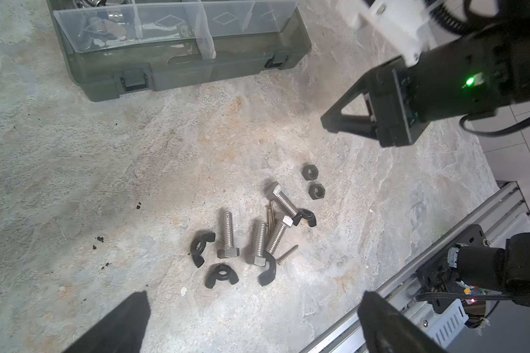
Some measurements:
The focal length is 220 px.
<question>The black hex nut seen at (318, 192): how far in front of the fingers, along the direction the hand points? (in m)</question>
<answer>0.23 m</answer>
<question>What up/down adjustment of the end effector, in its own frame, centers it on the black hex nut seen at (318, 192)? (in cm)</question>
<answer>9 cm down</answer>
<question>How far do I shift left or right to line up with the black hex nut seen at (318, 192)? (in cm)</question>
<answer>10 cm to the right</answer>
